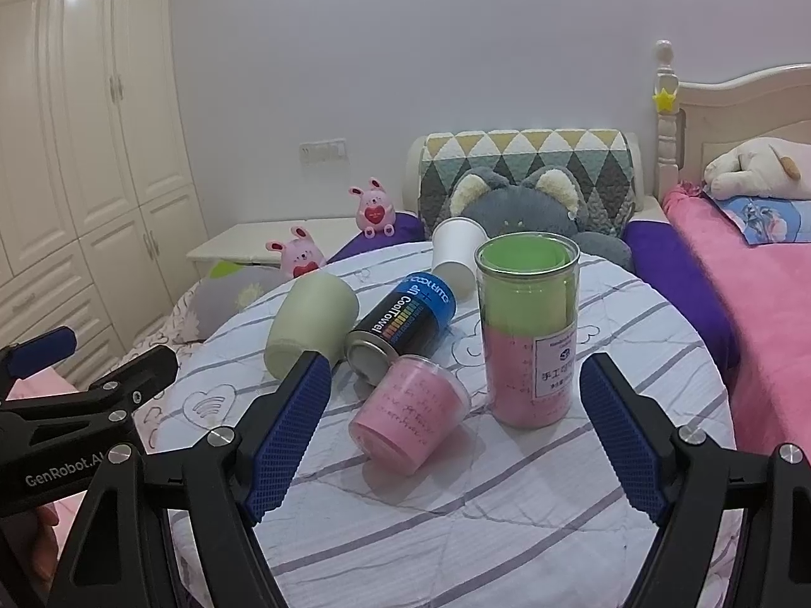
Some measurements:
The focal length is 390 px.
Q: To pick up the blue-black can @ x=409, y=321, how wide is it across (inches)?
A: 2.4
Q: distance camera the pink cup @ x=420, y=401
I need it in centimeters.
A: 24.0
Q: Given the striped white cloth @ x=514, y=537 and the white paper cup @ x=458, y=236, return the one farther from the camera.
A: white paper cup
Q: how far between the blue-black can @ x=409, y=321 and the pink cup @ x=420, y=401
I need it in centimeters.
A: 9.8
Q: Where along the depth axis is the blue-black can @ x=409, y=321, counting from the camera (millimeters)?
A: 328
